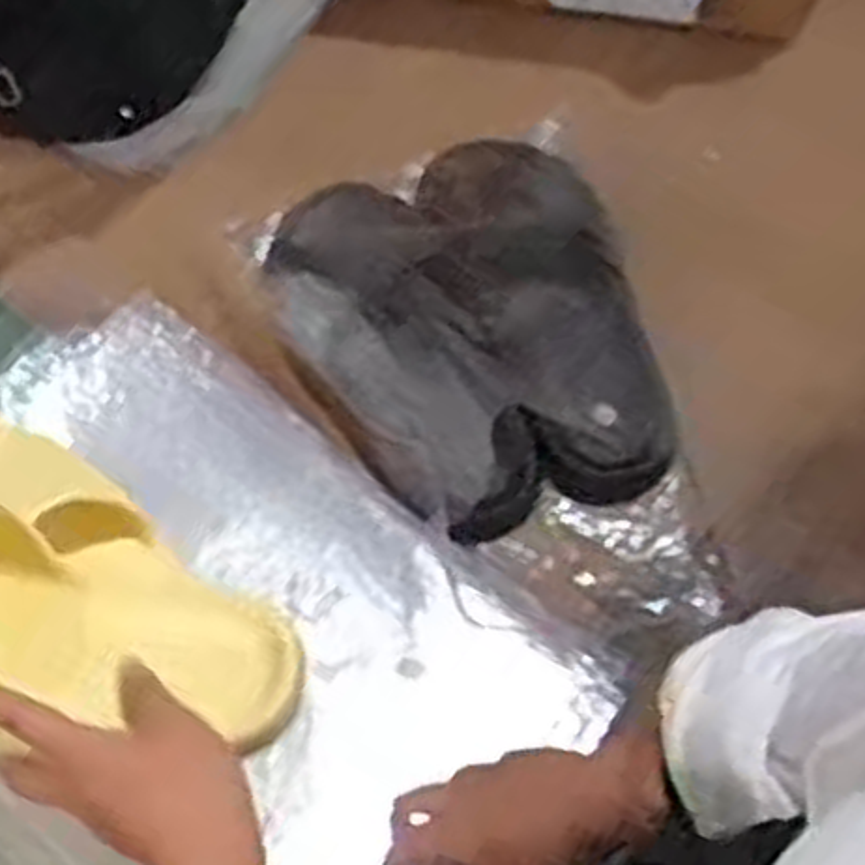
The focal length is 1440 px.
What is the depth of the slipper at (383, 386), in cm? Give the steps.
Edge pixels: (315, 191), (478, 542)
Real size parallel to the image plane ≈ 24.0 cm
Size in pixels = √((478 − 315)² + (542 − 191)²) = 387 px
Distance from the camera = focal length × real size / size in pixels = 1440 × 24.0 / 387 = 89.3 cm
